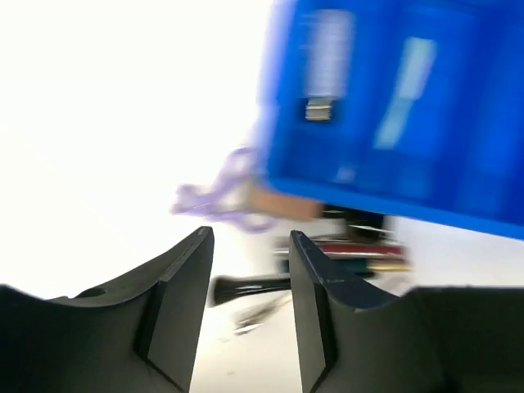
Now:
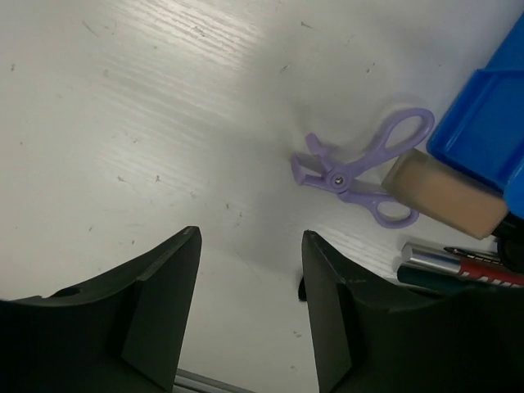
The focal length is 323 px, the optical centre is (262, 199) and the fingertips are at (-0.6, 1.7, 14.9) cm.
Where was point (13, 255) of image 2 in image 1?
out of view
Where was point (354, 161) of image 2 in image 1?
[212, 192]
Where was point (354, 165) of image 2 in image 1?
[214, 194]
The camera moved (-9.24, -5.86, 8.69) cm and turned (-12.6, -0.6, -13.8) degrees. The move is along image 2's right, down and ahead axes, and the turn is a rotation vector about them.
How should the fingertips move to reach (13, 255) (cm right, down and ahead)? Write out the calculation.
Same point in image 1: out of view, so can't triangulate
Depth ≈ 24.8 cm
Right of the camera ≈ -19.4 cm
Down from the camera ≈ 4.4 cm
From the fingertips = (right, down, depth) - fingertips = (-19.4, 4.4, 24.8) - (-0.6, 1.7, 14.9) = (-18.8, 2.7, 9.9) cm
Is that point where the fingertips would close? no
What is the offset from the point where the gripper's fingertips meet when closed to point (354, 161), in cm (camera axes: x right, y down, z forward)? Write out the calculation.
Same point in image 1: (212, 192)
Lens distortion: small
Without the rotation = (212, 192) rotated by (12.6, 0.6, 13.8) degrees = (226, 108)
Disparity in x = 226 - 354 = -128 px
Pixels from centre = 226 - 262 = -36 px
Depth = (focal length · move right - pixels from centre · move ahead) / disparity = (323 · (-9.24) - (-36) · 8.69) / (-128) = (-2984.52 - (-312.84)) / (-128) = -2671.68 / (-128) = 20.9 cm
Right of the camera = (x - centre x) · depth / focal length = (354 - 262) · 20.9 / 323 = 6.0 cm
Down from the camera = (y - centre y) · depth / focal length = (161 - 199) · 20.9 / 323 = -2.5 cm
From the fingertips = (right, down, depth) - fingertips = (6.0, -2.5, 20.9) - (-0.6, 1.7, 14.9) = (6.6, -4.2, 6.0) cm
Is that point where the fingertips would close? no
